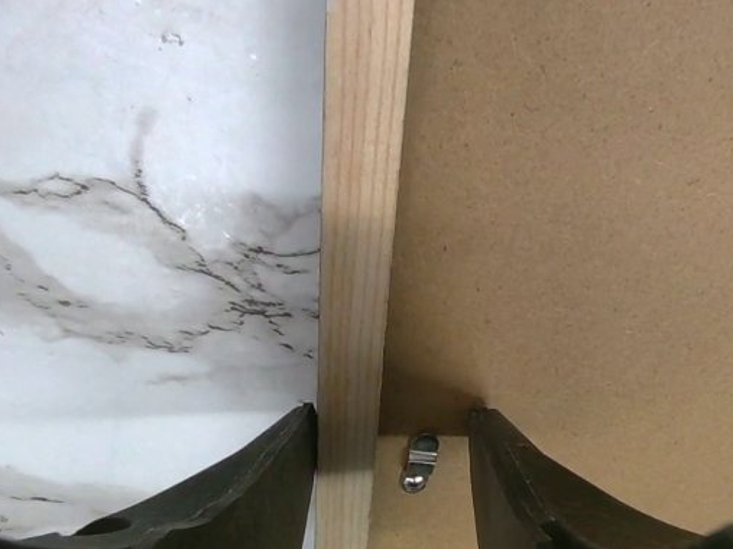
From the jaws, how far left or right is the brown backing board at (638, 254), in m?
Right 0.059 m
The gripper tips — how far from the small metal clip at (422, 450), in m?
0.019 m
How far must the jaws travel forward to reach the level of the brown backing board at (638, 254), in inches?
1.0 in
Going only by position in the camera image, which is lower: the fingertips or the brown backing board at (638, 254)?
The fingertips
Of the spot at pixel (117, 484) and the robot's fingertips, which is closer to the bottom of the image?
The spot at pixel (117, 484)
